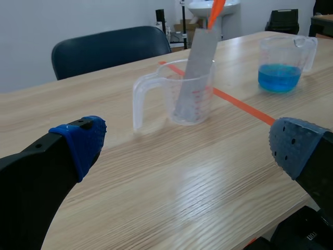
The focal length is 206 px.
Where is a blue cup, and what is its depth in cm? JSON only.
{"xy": [283, 57], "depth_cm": 36.6}
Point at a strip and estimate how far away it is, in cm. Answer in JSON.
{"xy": [187, 96], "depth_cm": 29.1}
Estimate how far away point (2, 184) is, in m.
0.057
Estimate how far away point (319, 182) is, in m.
0.080
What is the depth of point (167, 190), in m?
0.234
